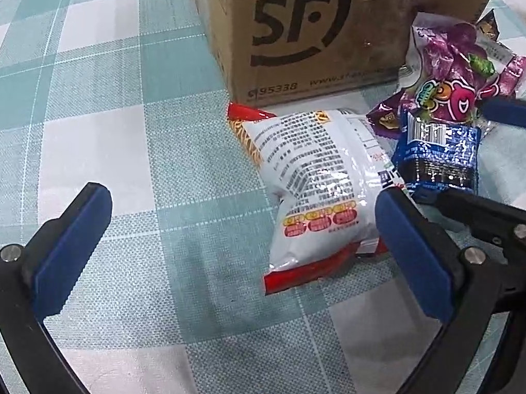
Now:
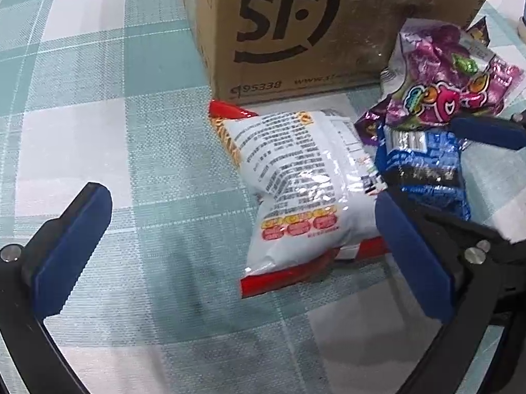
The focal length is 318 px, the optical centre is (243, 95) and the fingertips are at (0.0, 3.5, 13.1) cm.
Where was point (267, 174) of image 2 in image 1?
[288, 172]
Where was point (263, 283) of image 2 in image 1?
[286, 279]
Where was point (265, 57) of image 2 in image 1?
[280, 60]
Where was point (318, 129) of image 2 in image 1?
[335, 127]
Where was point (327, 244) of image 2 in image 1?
[347, 239]
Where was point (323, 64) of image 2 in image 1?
[337, 64]
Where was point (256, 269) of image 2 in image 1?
[279, 265]
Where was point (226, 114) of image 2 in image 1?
[245, 116]
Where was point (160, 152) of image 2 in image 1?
[181, 156]
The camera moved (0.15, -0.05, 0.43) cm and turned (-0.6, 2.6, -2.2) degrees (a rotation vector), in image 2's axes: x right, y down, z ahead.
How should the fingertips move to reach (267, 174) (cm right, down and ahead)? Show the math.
Same point in image 1: (288, 172)
Lens distortion: small
Corrected for the turn = (288, 172) rotated by (0.6, -2.6, 2.2) degrees = (270, 169)
Parallax in y = 169 - 174 = -5 px, too small to triangulate
Depth ~ 13.8 cm
Right of the camera = (x - centre x) * depth / focal length = (267 - 243) * 13.8 / 318 = 1.0 cm
Down from the camera = (y - centre y) * depth / focal length = (174 - 95) * 13.8 / 318 = 3.4 cm
Offset = (right, down, depth) - fingertips = (1.0, 3.4, 13.8) - (0.0, 3.5, 13.1) = (1.0, -0.1, 0.7) cm
Between the fingers? maybe
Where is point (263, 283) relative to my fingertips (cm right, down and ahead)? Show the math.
Same point in image 1: (286, 279)
Lens distortion: too large to triangulate
Depth ~ 12.1 cm
Right of the camera ~ 0.9 cm
Down from the camera ~ 8.1 cm
Offset = (right, down, depth) - fingertips = (0.9, 8.1, 12.1) - (0.0, 3.5, 13.1) = (0.9, 4.6, -1.0) cm
Between the fingers? no
